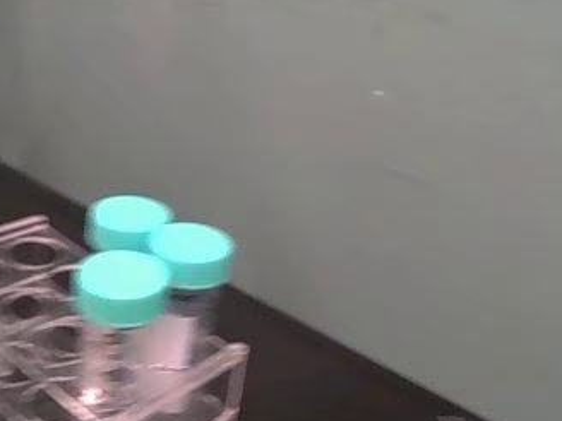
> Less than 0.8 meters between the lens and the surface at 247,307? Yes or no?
yes
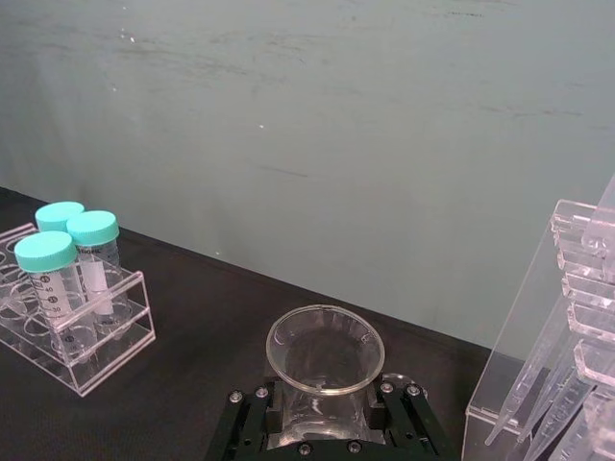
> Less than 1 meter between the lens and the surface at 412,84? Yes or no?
yes
